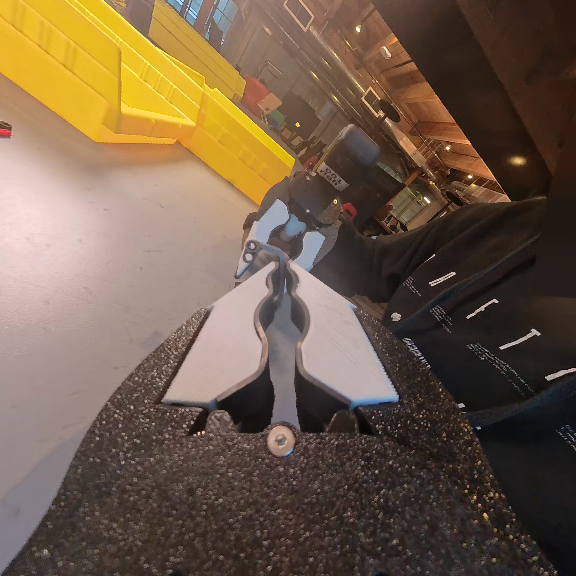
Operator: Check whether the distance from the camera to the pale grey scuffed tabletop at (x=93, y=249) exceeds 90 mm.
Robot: Yes.
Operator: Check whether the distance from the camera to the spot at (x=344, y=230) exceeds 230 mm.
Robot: Yes.
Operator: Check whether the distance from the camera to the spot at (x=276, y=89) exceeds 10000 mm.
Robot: No.
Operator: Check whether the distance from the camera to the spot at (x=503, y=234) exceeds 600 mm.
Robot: No.
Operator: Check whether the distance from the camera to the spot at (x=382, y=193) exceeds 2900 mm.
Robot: No.
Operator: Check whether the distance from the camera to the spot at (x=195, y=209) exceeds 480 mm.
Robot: No.
